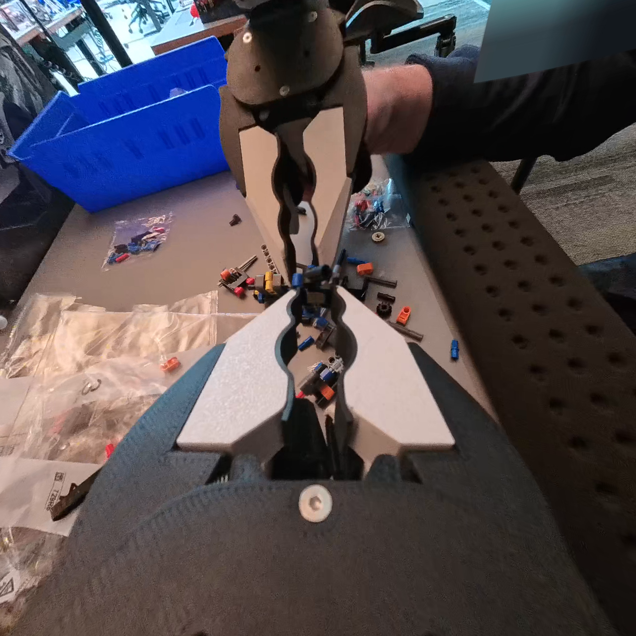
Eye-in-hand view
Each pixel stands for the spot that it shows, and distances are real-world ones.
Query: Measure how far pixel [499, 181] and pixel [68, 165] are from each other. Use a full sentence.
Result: The distance from pixel [499, 181] to pixel [68, 165] is 530 millimetres.
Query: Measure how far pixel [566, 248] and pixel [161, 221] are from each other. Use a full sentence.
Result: The distance from pixel [566, 248] to pixel [161, 221] is 1377 millimetres.
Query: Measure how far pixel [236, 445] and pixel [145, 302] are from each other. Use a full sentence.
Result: The distance from pixel [236, 445] to pixel [145, 302] is 302 millimetres.
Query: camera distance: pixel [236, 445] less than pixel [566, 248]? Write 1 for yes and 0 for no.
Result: 1
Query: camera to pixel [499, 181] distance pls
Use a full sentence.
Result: Looking through the camera, pixel [499, 181] is about 264 millimetres away.
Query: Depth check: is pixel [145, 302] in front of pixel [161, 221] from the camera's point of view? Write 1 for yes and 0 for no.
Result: 1
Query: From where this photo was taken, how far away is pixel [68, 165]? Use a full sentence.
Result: The distance from the camera to pixel [68, 165] is 360 millimetres.
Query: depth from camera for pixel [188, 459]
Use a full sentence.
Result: Pixel [188, 459] lies at roughly 60 millimetres from the camera.
